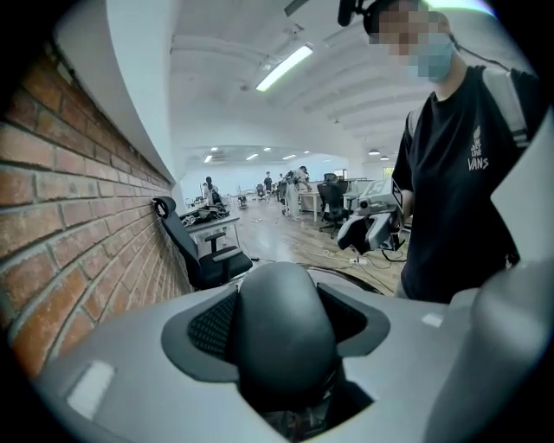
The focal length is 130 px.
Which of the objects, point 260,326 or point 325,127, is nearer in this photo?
point 260,326

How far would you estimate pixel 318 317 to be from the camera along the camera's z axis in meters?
0.078

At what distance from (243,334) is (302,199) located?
425.6cm

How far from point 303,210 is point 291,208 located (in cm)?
78.6

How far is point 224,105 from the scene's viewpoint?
2.201 meters

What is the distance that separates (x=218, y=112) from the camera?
2.186 metres

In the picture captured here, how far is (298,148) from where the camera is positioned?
3.683m

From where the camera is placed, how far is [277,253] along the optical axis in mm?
2141

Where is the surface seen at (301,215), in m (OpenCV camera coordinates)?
(0.798, -0.205, 4.032)

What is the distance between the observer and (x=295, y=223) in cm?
341.5

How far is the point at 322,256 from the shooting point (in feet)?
6.251

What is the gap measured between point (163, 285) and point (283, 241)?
6.946 feet

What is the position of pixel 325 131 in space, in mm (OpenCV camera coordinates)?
(1733, -3132, 3872)

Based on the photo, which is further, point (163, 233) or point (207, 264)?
point (207, 264)

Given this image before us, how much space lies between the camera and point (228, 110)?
2.291 metres

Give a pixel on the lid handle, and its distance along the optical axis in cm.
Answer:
(281, 329), 7.0 cm

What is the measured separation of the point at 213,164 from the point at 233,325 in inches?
226.15

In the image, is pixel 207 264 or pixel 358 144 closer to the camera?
pixel 207 264
